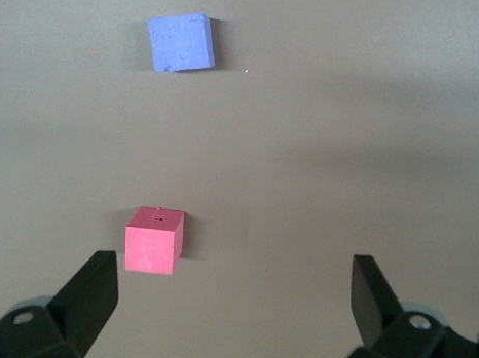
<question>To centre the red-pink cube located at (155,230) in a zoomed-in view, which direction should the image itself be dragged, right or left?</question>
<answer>Right.</answer>
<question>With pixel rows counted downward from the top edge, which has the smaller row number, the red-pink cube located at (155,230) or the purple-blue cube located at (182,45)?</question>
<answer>The purple-blue cube.</answer>
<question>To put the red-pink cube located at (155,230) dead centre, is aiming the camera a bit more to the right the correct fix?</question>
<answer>No.</answer>
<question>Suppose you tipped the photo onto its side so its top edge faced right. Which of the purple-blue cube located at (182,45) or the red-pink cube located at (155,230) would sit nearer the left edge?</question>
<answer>The red-pink cube.</answer>
